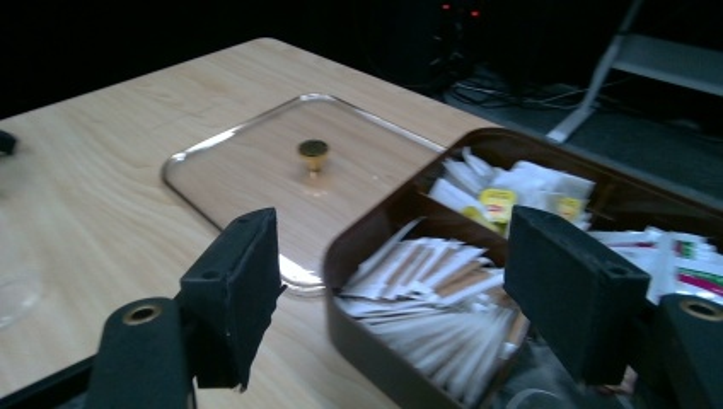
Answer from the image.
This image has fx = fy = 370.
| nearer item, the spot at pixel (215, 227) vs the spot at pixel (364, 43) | The spot at pixel (215, 227) |
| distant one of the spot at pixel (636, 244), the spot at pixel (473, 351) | The spot at pixel (636, 244) |
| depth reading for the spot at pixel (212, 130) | 456 mm |
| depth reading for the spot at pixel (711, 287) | 243 mm |
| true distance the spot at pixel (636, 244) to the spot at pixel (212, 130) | 447 mm |
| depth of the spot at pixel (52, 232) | 329 mm |
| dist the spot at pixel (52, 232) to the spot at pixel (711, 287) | 516 mm |
